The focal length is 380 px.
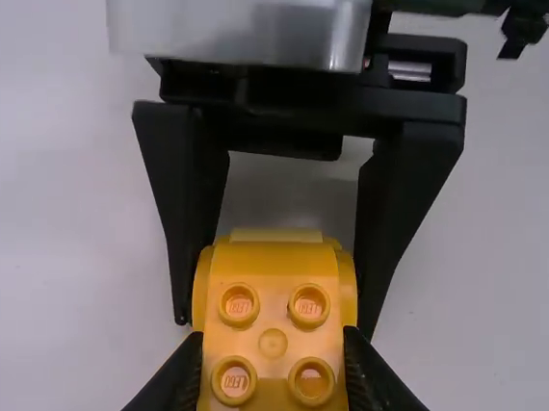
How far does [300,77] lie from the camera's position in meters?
0.109

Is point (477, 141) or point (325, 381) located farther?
point (477, 141)

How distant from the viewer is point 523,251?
167 millimetres

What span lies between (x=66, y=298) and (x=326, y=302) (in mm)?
121

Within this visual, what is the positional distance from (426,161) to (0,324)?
6.68 inches

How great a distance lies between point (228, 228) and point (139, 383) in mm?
72

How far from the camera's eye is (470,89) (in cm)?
22.7

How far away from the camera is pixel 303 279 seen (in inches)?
3.57

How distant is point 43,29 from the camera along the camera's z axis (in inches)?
10.31

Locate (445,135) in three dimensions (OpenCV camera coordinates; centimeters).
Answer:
(4.8, -2.0, 10.7)

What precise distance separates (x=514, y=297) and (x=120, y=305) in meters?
0.163

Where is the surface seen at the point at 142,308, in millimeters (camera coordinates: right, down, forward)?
(-54, 42, 152)

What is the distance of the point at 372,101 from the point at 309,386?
0.253 ft

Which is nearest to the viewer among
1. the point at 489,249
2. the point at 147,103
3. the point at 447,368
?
the point at 147,103

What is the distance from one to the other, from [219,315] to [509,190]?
0.549 feet

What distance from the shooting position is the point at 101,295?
0.507 ft

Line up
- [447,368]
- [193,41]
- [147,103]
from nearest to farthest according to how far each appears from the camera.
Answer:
1. [193,41]
2. [147,103]
3. [447,368]

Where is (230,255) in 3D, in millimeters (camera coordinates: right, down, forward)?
(-11, 13, 97)

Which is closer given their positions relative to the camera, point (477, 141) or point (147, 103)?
point (147, 103)

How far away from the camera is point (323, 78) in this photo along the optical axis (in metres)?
0.109

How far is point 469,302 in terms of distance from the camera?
0.154 metres

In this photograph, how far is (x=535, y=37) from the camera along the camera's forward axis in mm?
90

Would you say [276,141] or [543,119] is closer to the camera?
[276,141]
